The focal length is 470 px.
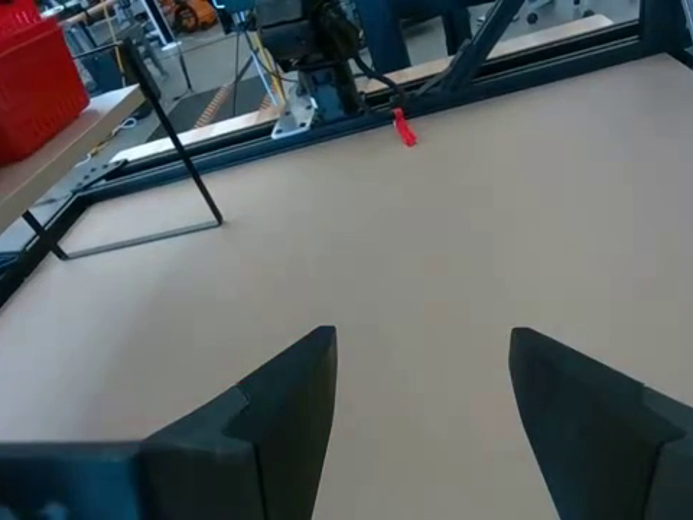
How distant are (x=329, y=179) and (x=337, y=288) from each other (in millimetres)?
171

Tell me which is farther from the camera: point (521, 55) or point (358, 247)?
point (521, 55)

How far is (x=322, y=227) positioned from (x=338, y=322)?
12.5 centimetres

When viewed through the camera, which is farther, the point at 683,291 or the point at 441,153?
the point at 441,153

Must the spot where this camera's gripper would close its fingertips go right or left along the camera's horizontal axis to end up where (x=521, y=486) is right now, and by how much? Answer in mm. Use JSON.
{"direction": "right", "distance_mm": 65}

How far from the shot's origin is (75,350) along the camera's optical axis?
41.6 centimetres

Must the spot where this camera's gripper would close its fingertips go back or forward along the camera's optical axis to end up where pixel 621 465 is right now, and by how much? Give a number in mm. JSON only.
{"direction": "back", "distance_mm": 47}

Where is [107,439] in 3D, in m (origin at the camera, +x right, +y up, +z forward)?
(-0.160, -0.121, 0.325)

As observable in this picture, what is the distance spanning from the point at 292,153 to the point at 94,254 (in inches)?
9.85

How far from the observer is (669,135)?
0.374 metres

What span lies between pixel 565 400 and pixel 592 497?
15 mm

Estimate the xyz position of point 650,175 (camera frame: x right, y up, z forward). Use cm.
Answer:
(23.7, 6.6, 34.6)

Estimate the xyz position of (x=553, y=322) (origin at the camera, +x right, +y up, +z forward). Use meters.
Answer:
(0.126, -0.038, 0.276)

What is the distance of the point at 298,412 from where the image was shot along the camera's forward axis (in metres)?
0.073

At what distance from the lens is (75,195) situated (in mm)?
650

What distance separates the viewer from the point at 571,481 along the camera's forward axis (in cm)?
7.4

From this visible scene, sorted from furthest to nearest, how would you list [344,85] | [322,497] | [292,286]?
[344,85] → [292,286] → [322,497]

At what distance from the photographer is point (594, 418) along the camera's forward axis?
6.8 centimetres

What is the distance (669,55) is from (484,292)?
0.388 m

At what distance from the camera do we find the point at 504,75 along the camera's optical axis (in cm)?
52.1

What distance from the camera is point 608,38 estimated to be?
0.517 m

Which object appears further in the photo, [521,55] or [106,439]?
[521,55]

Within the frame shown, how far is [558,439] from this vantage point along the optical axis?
0.256ft

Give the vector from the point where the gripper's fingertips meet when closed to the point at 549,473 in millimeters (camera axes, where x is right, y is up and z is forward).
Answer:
(19, -20, -25)

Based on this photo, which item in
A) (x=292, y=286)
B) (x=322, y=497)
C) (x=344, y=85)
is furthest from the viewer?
(x=344, y=85)

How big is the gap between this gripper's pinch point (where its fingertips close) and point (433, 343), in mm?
193

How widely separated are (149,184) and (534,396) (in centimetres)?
63.5
